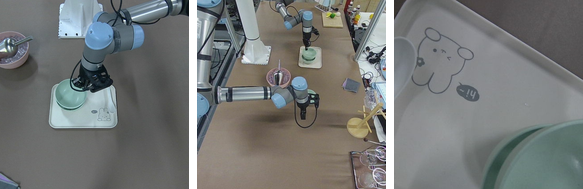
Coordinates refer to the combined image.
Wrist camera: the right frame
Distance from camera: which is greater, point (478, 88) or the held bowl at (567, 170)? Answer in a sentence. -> When point (478, 88) and the held bowl at (567, 170) are compared by camera distance, the farther is point (478, 88).
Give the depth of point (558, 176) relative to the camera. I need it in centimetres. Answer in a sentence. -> Point (558, 176) has a depth from the camera of 20.3 centimetres.
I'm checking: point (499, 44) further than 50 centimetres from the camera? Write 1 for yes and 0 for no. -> 0
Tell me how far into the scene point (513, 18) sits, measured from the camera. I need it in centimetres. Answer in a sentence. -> The estimated depth of point (513, 18) from the camera is 24.8 centimetres.
